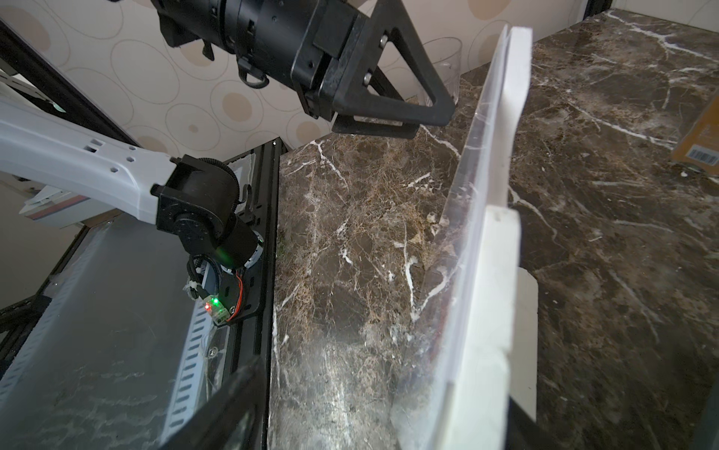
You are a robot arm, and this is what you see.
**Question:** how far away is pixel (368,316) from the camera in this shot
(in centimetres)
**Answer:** 28.3 centimetres

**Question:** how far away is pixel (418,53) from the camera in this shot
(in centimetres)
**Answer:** 15.6 centimetres

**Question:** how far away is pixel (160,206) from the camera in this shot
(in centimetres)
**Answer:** 26.9 centimetres

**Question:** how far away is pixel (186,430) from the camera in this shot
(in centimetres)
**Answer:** 6.2 centimetres

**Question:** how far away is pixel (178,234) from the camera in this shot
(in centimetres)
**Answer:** 29.6 centimetres

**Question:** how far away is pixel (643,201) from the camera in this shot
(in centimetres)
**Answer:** 26.0 centimetres

